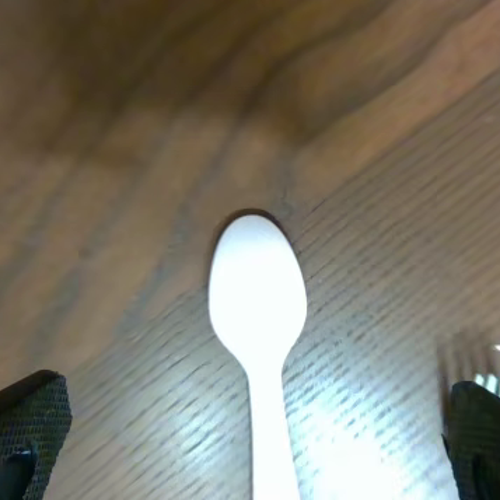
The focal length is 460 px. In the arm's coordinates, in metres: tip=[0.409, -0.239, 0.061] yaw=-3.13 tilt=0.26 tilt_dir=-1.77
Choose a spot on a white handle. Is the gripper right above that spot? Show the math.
White handle: pixel (265, 474)
Spot straight below the gripper: (243, 313)
Gap right in the picture ≈ 0.009 m
Gap up in the picture ≈ -0.067 m
Picture right, in the arm's axes = (cos(yaw), sin(yaw)) = (cos(-3.13), sin(-3.13)) = (-1.000, -0.012)
Picture up, in the arm's axes = (-sin(yaw), cos(yaw)) = (0.012, -1.000)
Move = gap right · picture right + gap up · picture up = 0.009 · (-1.000, -0.012) + (-0.067) · (0.012, -1.000) = (-0.010, 0.067) m
Target = tip + move = (0.409, -0.239) + (-0.010, 0.067) = (0.399, -0.172) m
Distance to move = √((-0.010)² + 0.067²) = 0.068 m
Lined up (within 0.02 m)? 0.068 ≥ 0.02, so no
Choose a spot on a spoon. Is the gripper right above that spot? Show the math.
Spoon: pixel (255, 283)
Spot straight below the gripper: (243, 313)
Gap right in the picture ≈ 0.004 m
Gap up in the picture ≈ 0.011 m
Picture right, in the arm's axes = (cos(yaw), sin(yaw)) = (cos(-3.13), sin(-3.13)) = (-1.000, -0.012)
Picture up, in the arm's axes = (-sin(yaw), cos(yaw)) = (0.012, -1.000)
Move = gap right · picture right + gap up · picture up = 0.004 · (-1.000, -0.012) + 0.011 · (0.012, -1.000) = (-0.004, -0.011) m
Target = tip + move = (0.409, -0.239) + (-0.004, -0.011) = (0.405, -0.250) m
Distance to move = √((-0.004)² + (-0.011)²) = 0.012 m
Lined up (within 0.02 m)? 0.012 < 0.02, so yes
